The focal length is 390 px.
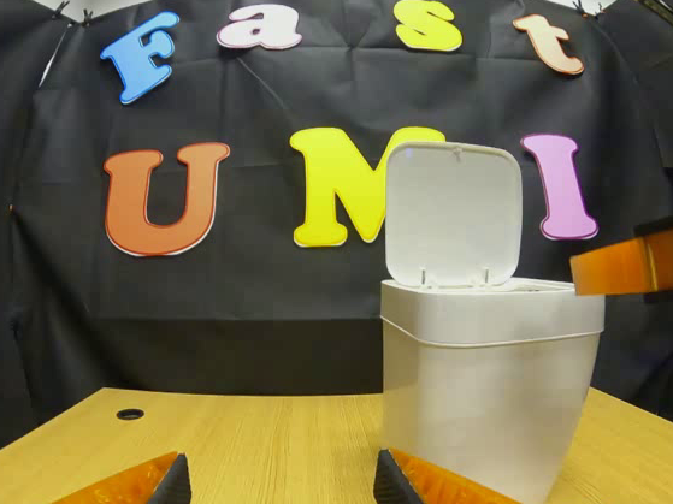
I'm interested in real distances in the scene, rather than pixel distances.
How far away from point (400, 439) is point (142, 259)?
24.95 inches

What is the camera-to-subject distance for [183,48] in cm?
81.2

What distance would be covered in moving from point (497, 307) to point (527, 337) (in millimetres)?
39

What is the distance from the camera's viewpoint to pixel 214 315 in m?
0.71

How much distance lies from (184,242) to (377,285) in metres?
0.40

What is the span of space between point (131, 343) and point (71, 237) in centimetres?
30.0

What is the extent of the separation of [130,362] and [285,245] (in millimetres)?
428

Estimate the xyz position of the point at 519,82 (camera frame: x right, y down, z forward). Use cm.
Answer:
(48.8, -51.6, 83.9)

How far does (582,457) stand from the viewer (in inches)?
14.97

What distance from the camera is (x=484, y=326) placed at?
0.26 metres

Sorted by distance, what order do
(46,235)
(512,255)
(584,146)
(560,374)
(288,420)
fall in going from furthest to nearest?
(584,146) → (46,235) → (288,420) → (512,255) → (560,374)

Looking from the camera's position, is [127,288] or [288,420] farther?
[127,288]

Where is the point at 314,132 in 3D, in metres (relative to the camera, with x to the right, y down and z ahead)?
(-0.040, -0.293, 0.794)

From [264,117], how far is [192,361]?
2.010ft

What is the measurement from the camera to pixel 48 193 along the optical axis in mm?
693

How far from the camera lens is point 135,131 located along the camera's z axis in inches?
29.69

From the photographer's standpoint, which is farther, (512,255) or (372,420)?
(372,420)

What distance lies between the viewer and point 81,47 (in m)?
0.77

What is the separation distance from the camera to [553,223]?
2.581 feet

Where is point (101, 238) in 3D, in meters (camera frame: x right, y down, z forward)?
(-0.491, -0.046, 0.707)

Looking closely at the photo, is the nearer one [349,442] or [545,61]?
[349,442]

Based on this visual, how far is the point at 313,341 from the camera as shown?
720 millimetres

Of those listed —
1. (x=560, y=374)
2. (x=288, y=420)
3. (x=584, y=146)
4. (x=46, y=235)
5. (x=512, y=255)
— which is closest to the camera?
(x=560, y=374)
